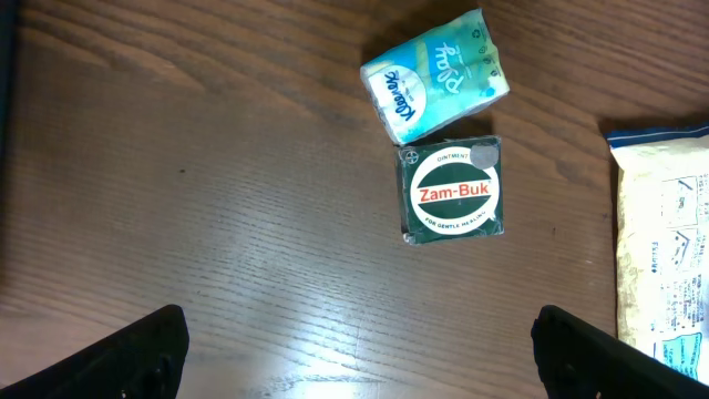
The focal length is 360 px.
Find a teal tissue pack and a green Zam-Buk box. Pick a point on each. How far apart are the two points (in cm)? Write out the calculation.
Teal tissue pack: pixel (434, 81), depth: about 20.2 cm
Green Zam-Buk box: pixel (449, 171), depth: about 22.2 cm
Difference across the image: about 5.1 cm
Depth difference = 22.2 - 20.2 = 2.0 cm
Distance = sqrt(difference across the image^2 + depth difference^2) = sqrt(5.1^2 + 2.0^2) = 5.5 cm
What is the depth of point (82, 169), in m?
0.24
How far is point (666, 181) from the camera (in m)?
0.25
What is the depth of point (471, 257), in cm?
25.9
